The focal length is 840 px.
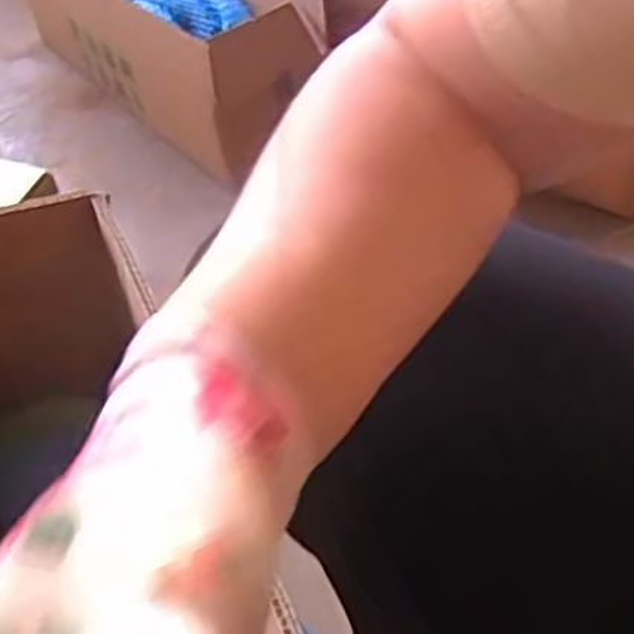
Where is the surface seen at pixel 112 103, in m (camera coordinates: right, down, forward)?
(-0.275, -0.287, 1.089)

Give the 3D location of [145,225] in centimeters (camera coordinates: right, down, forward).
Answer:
(-20.7, -11.1, 99.4)

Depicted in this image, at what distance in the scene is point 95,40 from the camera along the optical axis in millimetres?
1007

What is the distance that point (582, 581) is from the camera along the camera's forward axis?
0.471m

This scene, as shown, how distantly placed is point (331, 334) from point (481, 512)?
11.01 inches

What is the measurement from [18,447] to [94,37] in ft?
2.025

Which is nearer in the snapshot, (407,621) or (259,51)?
(407,621)

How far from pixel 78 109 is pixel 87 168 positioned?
126 mm

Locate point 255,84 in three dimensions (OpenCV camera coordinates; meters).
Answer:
(-0.069, -0.260, 0.911)

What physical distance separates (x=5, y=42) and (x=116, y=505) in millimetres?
1232

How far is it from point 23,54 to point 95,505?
1199 mm

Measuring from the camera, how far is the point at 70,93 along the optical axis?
112.8cm

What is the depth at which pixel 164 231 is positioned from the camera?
0.986 metres

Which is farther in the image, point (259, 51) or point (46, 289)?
point (259, 51)

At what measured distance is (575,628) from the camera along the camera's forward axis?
46.8 centimetres

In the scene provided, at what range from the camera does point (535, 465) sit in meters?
0.487

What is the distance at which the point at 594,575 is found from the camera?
0.470 metres

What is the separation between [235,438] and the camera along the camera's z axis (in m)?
0.184

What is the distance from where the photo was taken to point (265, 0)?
98.1cm

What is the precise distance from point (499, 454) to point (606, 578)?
0.256 ft
